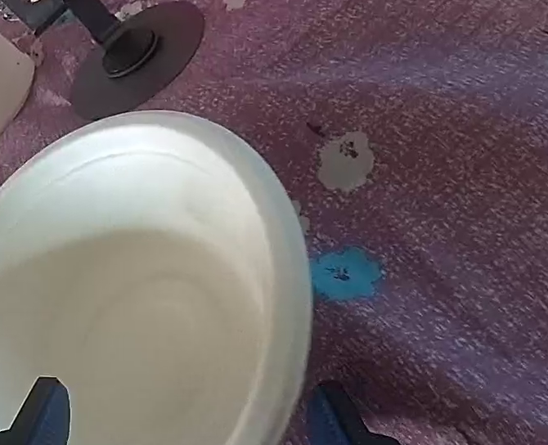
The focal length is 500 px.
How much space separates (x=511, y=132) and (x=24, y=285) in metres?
0.168

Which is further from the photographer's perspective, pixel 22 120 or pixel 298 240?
pixel 22 120

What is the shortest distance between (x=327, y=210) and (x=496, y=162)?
0.055m

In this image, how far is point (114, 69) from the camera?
9.50 inches

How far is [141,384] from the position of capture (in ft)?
0.482

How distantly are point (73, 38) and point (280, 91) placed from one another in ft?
0.572

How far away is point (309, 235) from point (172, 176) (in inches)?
1.77

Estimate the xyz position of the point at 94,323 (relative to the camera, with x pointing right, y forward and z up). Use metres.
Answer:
(-0.060, 0.159, -0.034)

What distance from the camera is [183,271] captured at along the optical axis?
157mm

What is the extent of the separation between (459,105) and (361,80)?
0.038 meters

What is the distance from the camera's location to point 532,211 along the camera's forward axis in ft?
0.424

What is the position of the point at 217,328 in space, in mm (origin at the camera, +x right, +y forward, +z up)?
(-17, 146, -31)

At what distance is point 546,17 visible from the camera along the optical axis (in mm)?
155

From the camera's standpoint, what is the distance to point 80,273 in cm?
16.3

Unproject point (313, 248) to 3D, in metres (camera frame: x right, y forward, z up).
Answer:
(0.012, 0.150, -0.008)

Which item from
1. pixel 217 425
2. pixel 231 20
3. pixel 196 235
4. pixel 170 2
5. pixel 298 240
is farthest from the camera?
pixel 170 2

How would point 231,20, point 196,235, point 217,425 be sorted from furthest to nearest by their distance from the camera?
point 231,20, point 196,235, point 217,425

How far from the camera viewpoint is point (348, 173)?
0.518 feet

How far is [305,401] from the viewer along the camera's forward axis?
0.128m

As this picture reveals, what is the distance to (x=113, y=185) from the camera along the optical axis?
0.497ft

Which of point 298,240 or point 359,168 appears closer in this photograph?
point 298,240

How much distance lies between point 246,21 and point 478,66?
109 mm
